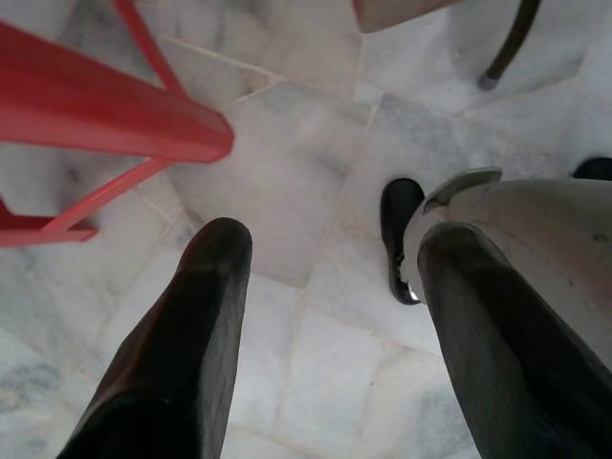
please estimate depth for the spot at (x=202, y=29)
(Unit: inches) Leave out the unit.
23.9

At what distance from the camera does the spot at (x=481, y=130) appear (inches)? Leave out the unit.
23.2

Give me the direct distance from the spot at (x=515, y=147) to the spot at (x=358, y=183). (Unit: inches) Leave out the unit.
9.6

More than 60 in between the camera and the spot at (x=358, y=183)?
nope

For the spot at (x=344, y=203) and the spot at (x=509, y=302), whose distance to the camera is larger?
spot at (x=344, y=203)

Can you tell how far the spot at (x=515, y=147) is from the camera (inches)? Leave out the unit.
23.2

What distance separates the spot at (x=435, y=93) from the spot at (x=344, y=203) (inches)? Leave out the unit.
8.5

